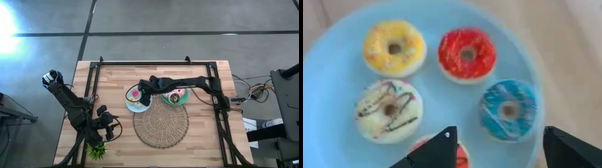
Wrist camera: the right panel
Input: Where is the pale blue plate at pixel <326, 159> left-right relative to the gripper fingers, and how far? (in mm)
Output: It comes to 121mm to the left.
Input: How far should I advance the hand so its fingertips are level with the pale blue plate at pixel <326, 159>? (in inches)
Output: Something like 1.7in.
